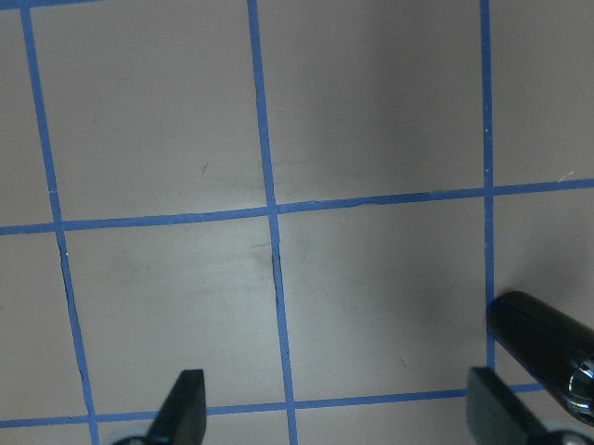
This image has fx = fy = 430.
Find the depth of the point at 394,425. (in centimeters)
about 51.7cm

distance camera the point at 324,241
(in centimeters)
about 48.3cm

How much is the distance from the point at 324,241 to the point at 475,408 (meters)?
about 0.349m

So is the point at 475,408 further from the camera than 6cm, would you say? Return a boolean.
true

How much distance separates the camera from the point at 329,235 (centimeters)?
about 48.2cm

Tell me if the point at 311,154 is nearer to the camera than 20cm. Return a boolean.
false

